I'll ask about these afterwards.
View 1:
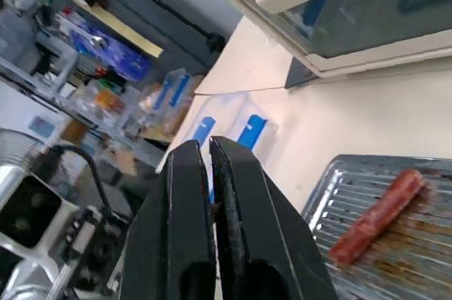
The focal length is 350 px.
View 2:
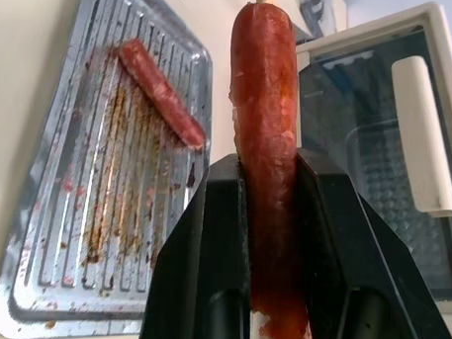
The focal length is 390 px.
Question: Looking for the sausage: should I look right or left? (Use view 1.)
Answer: right

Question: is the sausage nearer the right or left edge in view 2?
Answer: left

